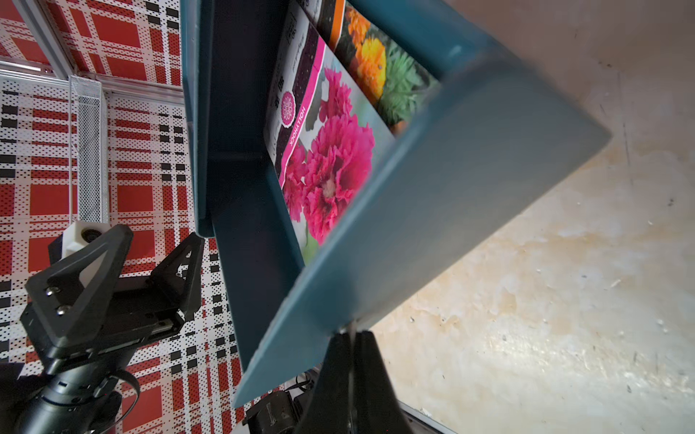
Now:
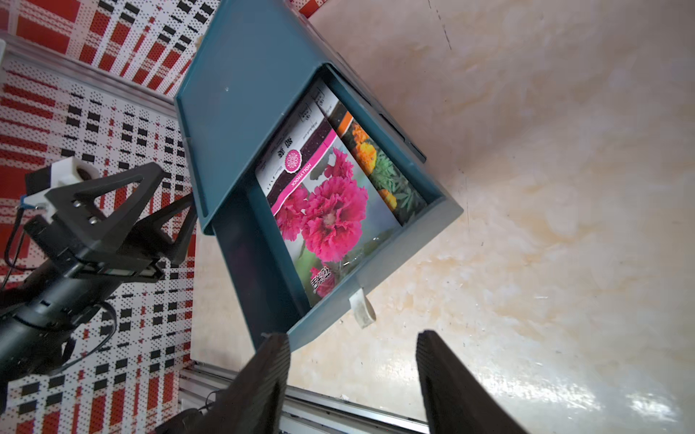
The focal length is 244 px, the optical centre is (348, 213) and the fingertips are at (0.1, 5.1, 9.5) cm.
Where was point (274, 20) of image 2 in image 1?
out of view
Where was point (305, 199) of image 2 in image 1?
[303, 162]
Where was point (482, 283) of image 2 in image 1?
[673, 280]
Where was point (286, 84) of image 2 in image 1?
out of view
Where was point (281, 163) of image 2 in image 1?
[278, 116]
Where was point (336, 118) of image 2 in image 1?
[327, 15]
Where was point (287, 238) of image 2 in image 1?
[294, 218]
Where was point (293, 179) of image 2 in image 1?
[290, 136]
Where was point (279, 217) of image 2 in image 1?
[285, 192]
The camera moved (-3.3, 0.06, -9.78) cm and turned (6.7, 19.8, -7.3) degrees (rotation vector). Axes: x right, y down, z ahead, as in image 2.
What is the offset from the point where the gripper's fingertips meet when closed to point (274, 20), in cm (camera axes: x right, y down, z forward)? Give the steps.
In image 1: out of view, so can't triangulate
Depth by eye ≈ 20.9 cm
Right of the camera ≈ -6.5 cm
Down from the camera ≈ -15.5 cm
Offset = (right, down, depth) − fingertips = (-6.5, -15.5, 20.9) − (0.1, 5.1, 9.5) = (-6.6, -20.6, 11.4) cm
Between the fingers? no
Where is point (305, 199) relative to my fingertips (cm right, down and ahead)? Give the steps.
In image 1: (303, 162)
Lens distortion: small
With the camera's turn undone = (303, 162) rotated by (-6.7, -19.8, 7.3) degrees = (214, 175)
Parallax in x = 214 − 305 = -91 px
Pixels from centre = 214 − 348 = -134 px
Depth = (focal length × move right − pixels from centre × move ahead) / parallax = (244 × (-3.3) − (-134) × (-9.78)) / (-91) = (-805.2 − 1310.52) / (-91) = -2115.72 / (-91) = 23.2 cm
Right of the camera ≈ -4.2 cm
Down from the camera ≈ -1.2 cm
Offset = (right, down, depth) − fingertips = (-4.2, -1.2, 23.2) − (0.1, 5.1, 9.5) = (-4.3, -6.3, 13.7) cm
Between the fingers? no
